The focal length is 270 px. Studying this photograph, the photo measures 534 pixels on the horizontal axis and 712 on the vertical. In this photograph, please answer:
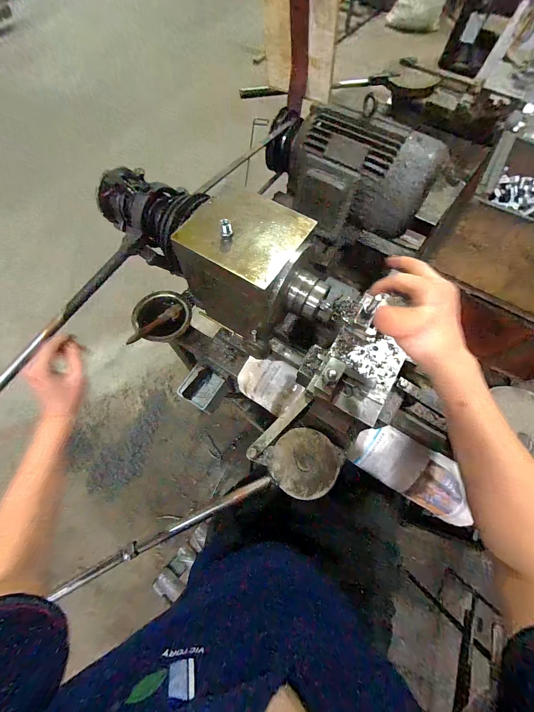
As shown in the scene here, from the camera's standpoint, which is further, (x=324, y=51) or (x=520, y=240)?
(x=324, y=51)

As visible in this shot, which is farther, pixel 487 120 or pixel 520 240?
pixel 487 120

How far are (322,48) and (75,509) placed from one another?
66.46 inches

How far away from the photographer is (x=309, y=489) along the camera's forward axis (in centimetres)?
39.2

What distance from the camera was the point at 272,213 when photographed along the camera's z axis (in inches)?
16.97

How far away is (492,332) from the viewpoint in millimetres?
569

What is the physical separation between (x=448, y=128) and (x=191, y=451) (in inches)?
62.21

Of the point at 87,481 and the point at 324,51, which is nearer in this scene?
the point at 324,51

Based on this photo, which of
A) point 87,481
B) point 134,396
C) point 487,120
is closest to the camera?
point 487,120

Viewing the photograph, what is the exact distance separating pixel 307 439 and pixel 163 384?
115.1cm

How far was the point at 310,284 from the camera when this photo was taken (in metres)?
0.428

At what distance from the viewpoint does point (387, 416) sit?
18.23 inches

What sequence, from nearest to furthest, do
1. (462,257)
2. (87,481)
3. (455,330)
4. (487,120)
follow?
1. (455,330)
2. (462,257)
3. (487,120)
4. (87,481)

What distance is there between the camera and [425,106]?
923 mm

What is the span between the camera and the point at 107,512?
1137mm

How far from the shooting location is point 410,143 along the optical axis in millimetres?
520

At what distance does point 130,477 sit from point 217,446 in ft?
1.352

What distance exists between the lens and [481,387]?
10.42 inches

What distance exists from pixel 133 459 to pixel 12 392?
3.035 feet

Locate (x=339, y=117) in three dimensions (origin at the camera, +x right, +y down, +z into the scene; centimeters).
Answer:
(14.7, -48.5, 54.5)

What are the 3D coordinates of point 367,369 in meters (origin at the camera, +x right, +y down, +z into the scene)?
(0.163, 0.022, 0.434)

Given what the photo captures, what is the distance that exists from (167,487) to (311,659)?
3.434 feet

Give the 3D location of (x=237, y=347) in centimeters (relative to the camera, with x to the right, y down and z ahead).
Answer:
(-7.4, -2.2, 66.7)
